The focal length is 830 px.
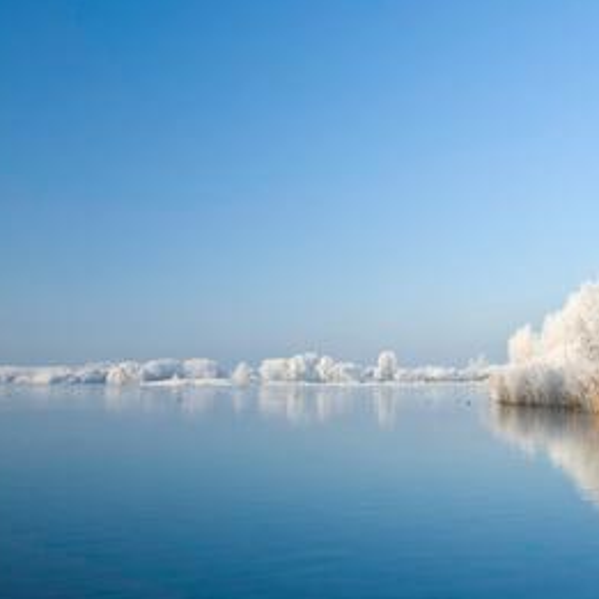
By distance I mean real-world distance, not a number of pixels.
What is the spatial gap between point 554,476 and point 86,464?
24.1 feet

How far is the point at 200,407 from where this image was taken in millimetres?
37321

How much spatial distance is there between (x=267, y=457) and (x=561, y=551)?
8811 mm

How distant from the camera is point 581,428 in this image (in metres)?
18.9

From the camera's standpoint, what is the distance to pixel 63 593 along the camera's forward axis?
6.41 metres

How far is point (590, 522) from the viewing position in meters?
7.74

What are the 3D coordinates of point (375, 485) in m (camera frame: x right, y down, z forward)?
(1.02, 2.30, 11.15)

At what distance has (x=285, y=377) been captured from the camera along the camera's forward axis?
83651 mm

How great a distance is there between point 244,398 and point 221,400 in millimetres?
4814

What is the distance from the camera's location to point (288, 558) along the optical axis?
7.05 m

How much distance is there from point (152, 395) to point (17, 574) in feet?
162

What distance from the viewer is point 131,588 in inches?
251

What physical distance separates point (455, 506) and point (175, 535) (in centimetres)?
287

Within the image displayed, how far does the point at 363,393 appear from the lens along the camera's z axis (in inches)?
2287

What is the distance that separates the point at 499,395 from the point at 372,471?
2064 cm

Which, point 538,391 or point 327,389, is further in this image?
point 327,389

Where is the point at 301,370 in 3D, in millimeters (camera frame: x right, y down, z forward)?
(558, 6230, 79962)

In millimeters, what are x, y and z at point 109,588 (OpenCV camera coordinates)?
(-1216, 1885, 6415)

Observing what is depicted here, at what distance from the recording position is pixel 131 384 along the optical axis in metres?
76.5
